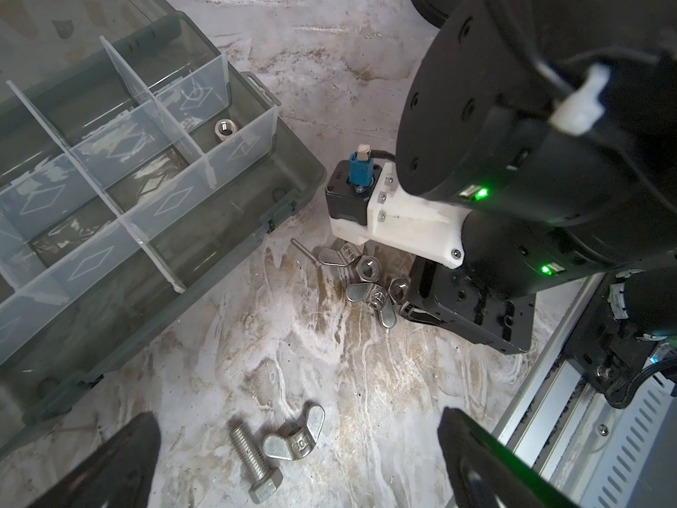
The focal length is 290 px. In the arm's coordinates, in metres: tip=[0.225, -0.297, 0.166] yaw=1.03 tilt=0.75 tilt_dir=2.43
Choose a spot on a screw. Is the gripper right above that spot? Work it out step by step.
Screw: pixel (268, 477)
Going straight down, the gripper lands at: (271, 383)
Gap right in the image ~ -0.003 m
Gap up in the image ~ -0.059 m
Image right, in the arm's axes = (cos(yaw), sin(yaw)) = (cos(1.03), sin(1.03)) = (0.515, 0.857)
Image up, in the arm's axes = (-sin(yaw), cos(yaw)) = (-0.857, 0.515)
Move = gap right * image right + gap up * image up = -0.003 * (0.515, 0.857) + (-0.059) * (-0.857, 0.515) = (0.049, -0.033) m
New position = tip + move = (0.225, -0.297) + (0.049, -0.033) = (0.274, -0.330) m
Length of the move = sqrt(0.049**2 + (-0.033)**2) = 0.059 m
Lined up (within 0.02 m)? 0.059 >= 0.02, so no
